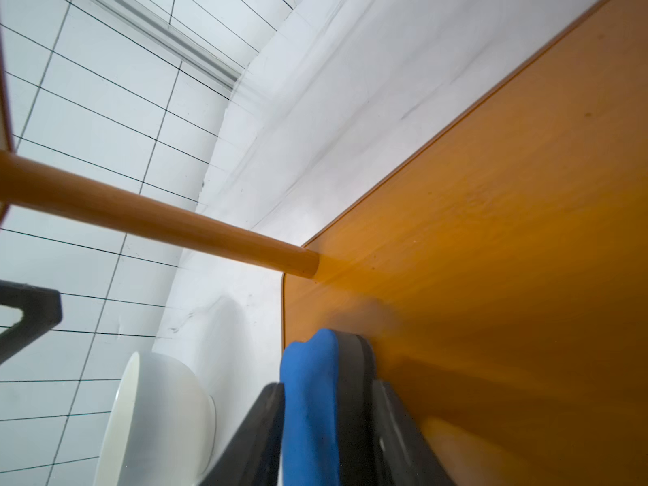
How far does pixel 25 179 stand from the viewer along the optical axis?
8.9 centimetres

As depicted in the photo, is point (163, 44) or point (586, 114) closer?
point (586, 114)

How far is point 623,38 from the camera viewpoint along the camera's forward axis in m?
0.075

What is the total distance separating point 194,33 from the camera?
50.3cm

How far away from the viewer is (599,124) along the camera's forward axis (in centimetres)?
7.3

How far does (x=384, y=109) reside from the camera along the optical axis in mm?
158

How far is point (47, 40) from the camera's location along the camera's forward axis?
17.89 inches

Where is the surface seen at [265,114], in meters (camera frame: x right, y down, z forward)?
(-0.073, -0.150, 0.342)

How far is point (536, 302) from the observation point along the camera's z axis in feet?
0.238

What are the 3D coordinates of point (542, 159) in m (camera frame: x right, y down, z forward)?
(0.066, -0.024, 0.081)

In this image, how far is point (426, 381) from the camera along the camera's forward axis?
89mm

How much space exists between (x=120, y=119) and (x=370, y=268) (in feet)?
1.994

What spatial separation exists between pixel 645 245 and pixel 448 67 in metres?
0.104

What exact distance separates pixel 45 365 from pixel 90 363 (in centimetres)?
6.1

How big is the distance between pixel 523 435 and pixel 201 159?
653 mm

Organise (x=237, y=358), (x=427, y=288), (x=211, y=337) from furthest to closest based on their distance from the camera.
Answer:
(x=211, y=337) > (x=237, y=358) > (x=427, y=288)

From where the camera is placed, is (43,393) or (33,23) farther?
(43,393)

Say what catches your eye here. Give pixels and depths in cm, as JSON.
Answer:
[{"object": "eraser", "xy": [307, 378], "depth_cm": 9.8}]
